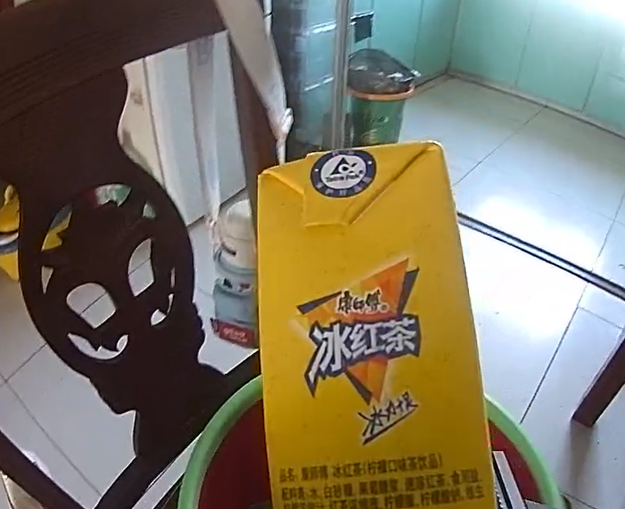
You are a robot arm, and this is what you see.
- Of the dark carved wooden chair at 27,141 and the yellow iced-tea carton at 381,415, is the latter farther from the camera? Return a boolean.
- false
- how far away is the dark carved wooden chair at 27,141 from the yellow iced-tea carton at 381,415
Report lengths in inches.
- roughly 13.9 in
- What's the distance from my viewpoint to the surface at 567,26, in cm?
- roughly 215.8 cm
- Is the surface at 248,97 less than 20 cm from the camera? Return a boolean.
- false
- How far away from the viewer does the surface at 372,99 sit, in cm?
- roughly 181.3 cm
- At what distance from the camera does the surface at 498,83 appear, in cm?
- roughly 260.9 cm
